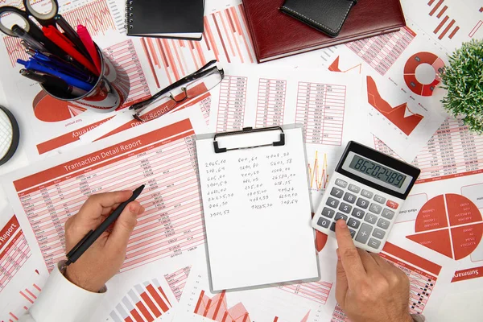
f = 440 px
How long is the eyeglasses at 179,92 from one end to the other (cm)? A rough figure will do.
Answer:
Approx. 14 cm
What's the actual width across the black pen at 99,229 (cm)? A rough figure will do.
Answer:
Approx. 1 cm
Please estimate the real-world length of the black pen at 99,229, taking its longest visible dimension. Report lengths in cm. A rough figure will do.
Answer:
Approx. 14 cm
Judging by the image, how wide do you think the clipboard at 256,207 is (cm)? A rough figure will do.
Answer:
Approx. 14 cm
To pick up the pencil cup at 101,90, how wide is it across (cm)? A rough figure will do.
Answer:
Approx. 9 cm
